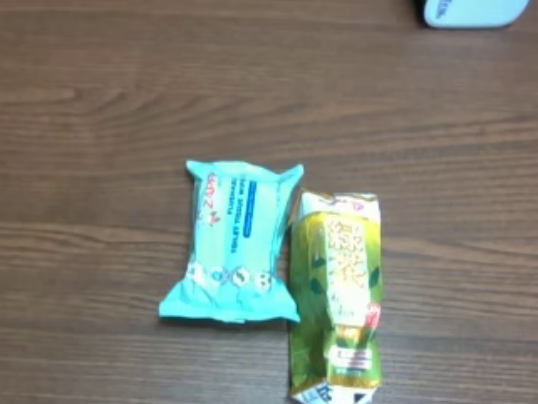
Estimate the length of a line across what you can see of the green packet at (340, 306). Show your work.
True size ~ 5.1 cm
Endpoints: (297, 306), (379, 306)
Size in the image = 379 - 297 = 82 px
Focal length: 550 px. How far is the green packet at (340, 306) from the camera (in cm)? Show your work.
Depth = focal length * true size / size in the image = 550 * 5.1 / 82 = 34.2 cm
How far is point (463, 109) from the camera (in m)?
0.44
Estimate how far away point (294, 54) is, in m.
0.46
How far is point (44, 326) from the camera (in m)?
0.35
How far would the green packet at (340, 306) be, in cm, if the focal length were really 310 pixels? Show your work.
Depth = focal length * true size / size in the image = 310 * 5.1 / 82 = 19.3 cm
